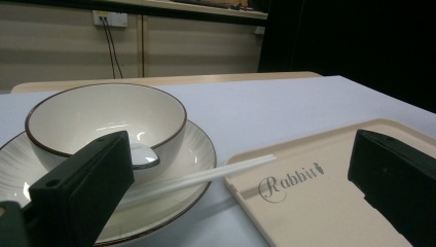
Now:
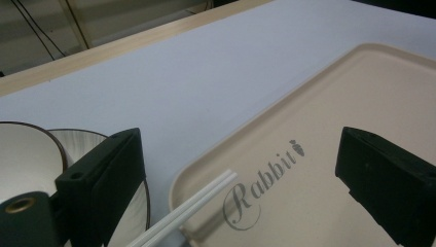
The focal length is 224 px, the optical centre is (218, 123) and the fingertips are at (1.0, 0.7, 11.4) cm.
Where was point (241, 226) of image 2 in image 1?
[270, 200]
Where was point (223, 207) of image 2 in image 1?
[259, 186]
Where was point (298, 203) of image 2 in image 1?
[315, 199]
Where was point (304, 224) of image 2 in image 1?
[318, 212]
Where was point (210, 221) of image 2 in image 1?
[249, 191]
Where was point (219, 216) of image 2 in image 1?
[255, 190]
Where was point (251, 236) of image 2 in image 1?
[277, 207]
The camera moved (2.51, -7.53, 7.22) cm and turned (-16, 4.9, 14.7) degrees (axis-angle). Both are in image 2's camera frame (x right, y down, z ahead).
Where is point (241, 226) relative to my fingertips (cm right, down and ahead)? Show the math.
In image 1: (270, 200)
Lens distortion: small
With the camera's turn undone = (270, 200) rotated by (16, -4.9, -14.7) degrees = (257, 122)
Disparity in y = 122 − 226 = -104 px
Pixels from centre = 122 − 123 = -1 px
Depth = (focal length × move down − pixels from centre × move ahead) / disparity = (224 × (-7.53) − (-1) × 7.22) / (-104) = (-1686.72 − (-7.22)) / (-104) = -1679.5 / (-104) = 16.1 cm
Right of the camera = (x − centre x) × depth / focal length = (241 − 218) × 16.1 / 224 = 1.7 cm
Down from the camera = (y − centre y) × depth / focal length = (226 − 123) × 16.1 / 224 = 7.4 cm
Offset = (right, down, depth) − fingertips = (1.7, 7.4, 16.1) − (1.0, 0.7, 11.4) = (0.7, 6.7, 4.7) cm
Between the fingers? no
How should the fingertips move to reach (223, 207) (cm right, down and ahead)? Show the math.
In image 1: (259, 186)
Lens distortion: small
With the camera's turn undone = (259, 186) rotated by (16, -4.9, -14.7) degrees = (245, 113)
Disparity in y = 113 − 207 = -94 px
Pixels from centre = 113 − 123 = -10 px
Depth = (focal length × move down − pixels from centre × move ahead) / disparity = (224 × (-7.53) − (-10) × 7.22) / (-94) = (-1686.72 − (-72.2)) / (-94) = -1614.52 / (-94) = 17.2 cm
Right of the camera = (x − centre x) × depth / focal length = (223 − 218) × 17.2 / 224 = 0.4 cm
Down from the camera = (y − centre y) × depth / focal length = (207 − 123) × 17.2 / 224 = 6.5 cm
Offset = (right, down, depth) − fingertips = (0.4, 6.5, 17.2) − (1.0, 0.7, 11.4) = (-0.6, 5.8, 5.8) cm
Between the fingers? no
